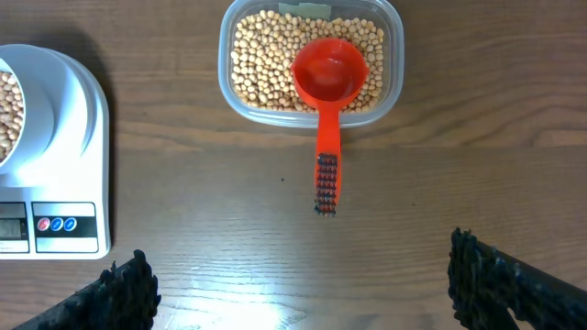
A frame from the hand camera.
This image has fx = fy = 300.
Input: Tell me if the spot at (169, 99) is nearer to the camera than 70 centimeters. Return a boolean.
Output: true
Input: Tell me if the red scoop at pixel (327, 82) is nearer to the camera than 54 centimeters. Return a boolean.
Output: true
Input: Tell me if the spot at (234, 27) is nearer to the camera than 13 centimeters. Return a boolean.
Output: false
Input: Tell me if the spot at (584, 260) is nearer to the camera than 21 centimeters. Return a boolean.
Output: false
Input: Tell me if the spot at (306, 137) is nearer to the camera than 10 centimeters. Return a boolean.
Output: false
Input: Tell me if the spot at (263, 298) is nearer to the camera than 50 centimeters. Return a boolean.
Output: true
